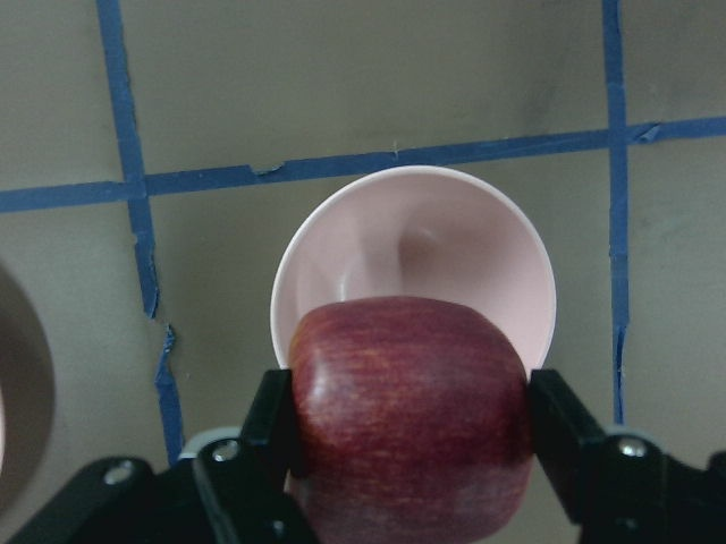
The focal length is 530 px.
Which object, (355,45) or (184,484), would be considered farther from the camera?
(355,45)

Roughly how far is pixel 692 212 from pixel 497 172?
0.368 ft

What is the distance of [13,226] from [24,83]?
2.54 inches

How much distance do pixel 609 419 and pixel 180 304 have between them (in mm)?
239

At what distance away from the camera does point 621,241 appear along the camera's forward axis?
0.928ft

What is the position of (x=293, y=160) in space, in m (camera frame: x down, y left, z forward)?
(-0.053, 0.038, 0.255)

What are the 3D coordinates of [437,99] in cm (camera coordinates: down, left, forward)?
(-8.4, -3.2, 26.0)

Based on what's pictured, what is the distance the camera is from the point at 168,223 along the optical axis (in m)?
0.252

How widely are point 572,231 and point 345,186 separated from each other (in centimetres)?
12.1

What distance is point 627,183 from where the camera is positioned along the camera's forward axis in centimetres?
27.8

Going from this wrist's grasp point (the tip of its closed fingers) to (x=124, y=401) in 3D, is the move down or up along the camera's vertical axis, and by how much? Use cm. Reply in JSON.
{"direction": "down", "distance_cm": 2.6}

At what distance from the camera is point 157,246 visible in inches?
9.95

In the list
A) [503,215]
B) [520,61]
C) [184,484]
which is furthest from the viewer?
[520,61]

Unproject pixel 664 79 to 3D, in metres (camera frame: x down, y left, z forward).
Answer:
(-0.098, -0.151, 0.273)

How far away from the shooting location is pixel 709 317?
296 millimetres

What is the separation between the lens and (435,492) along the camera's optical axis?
13.0cm

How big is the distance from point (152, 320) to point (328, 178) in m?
0.110

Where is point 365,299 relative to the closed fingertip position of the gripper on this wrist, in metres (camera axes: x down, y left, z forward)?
(-0.029, 0.013, 0.008)

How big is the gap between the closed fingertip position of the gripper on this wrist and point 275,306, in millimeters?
88

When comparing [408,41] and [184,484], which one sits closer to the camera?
[184,484]

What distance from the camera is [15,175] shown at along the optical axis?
24.0 cm

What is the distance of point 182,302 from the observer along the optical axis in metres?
0.258

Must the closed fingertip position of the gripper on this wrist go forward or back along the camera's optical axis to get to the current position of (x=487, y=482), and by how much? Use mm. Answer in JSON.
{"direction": "back", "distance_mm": 25}

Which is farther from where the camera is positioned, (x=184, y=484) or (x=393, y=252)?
(x=393, y=252)

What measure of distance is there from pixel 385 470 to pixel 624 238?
0.212 meters

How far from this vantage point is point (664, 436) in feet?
0.996

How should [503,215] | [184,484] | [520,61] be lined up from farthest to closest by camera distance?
1. [520,61]
2. [503,215]
3. [184,484]
